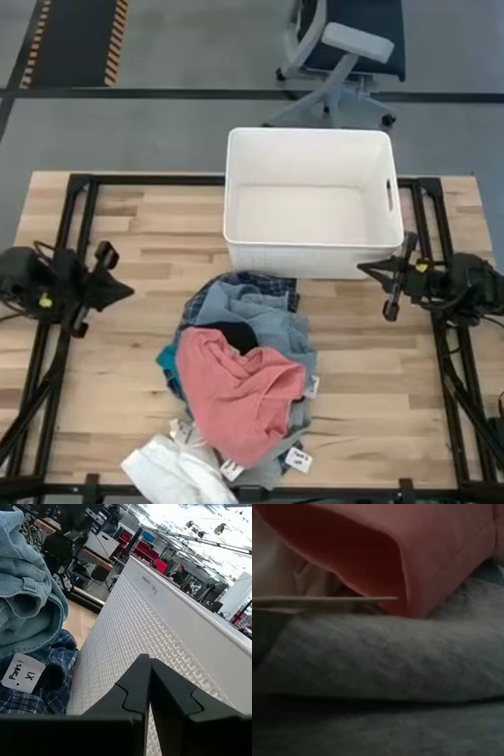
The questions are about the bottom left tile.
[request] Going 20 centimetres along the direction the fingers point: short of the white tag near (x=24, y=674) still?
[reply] no
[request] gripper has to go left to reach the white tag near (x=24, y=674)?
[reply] yes
